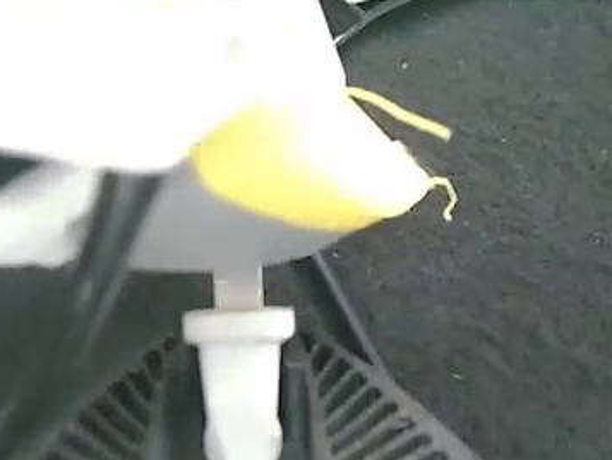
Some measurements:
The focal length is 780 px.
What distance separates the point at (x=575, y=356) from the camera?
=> It's 19.0 cm away.
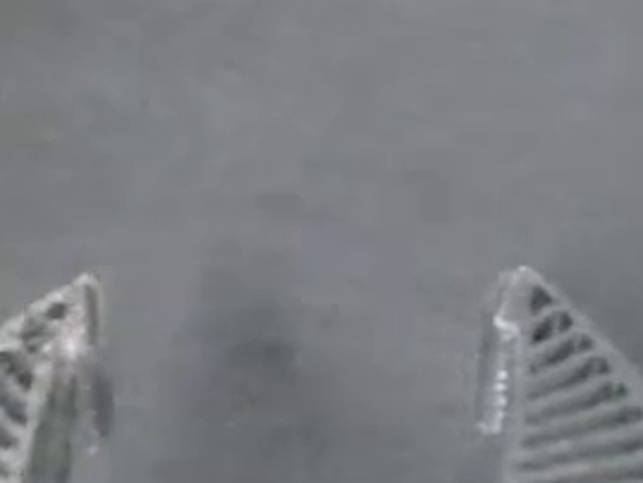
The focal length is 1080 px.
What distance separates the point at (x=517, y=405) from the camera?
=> It's 11.1 cm away.
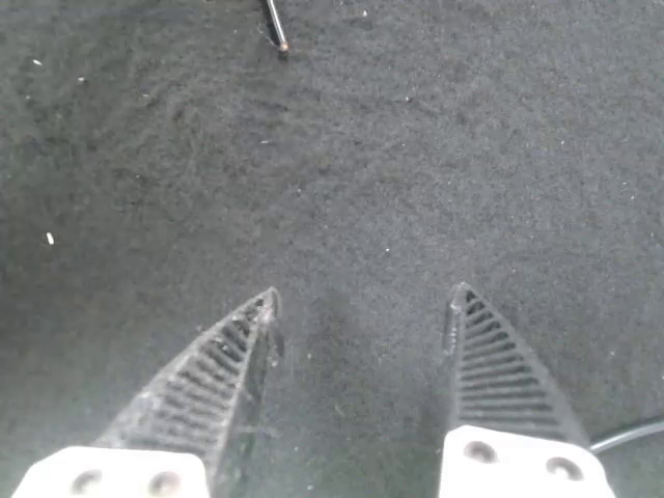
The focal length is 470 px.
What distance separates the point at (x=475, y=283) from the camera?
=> It's 15.4 cm away.
